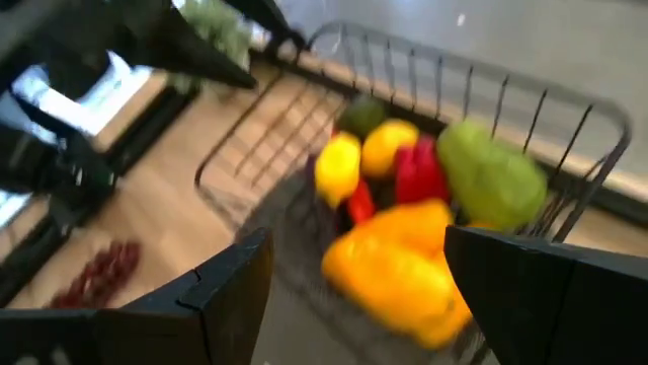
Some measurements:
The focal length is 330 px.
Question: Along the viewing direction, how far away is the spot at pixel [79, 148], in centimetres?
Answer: approx. 61.6 cm

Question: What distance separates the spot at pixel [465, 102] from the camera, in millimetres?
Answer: approx. 381 mm

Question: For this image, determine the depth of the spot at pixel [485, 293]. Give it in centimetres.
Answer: approx. 8.3 cm

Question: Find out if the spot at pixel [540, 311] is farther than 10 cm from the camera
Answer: no

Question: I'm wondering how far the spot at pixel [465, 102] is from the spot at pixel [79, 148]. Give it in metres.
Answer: approx. 0.675 m

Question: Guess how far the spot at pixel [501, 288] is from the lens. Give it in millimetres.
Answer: approx. 76 mm

